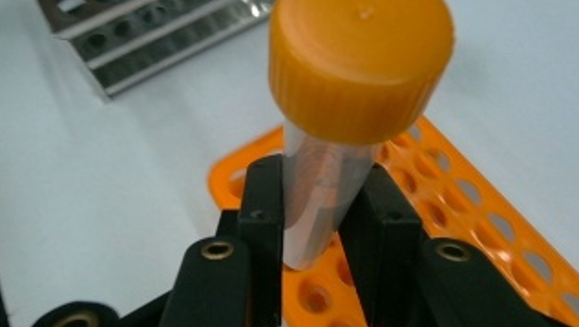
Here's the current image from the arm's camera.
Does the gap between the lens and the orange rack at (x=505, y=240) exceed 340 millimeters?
Nope
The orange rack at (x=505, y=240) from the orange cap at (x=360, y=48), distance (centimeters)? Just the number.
18.4
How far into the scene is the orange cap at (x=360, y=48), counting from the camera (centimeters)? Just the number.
4.6
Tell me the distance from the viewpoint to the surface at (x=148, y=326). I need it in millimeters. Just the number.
64
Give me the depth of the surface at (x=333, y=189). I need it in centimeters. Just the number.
7.3
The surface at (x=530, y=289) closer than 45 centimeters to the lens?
Yep
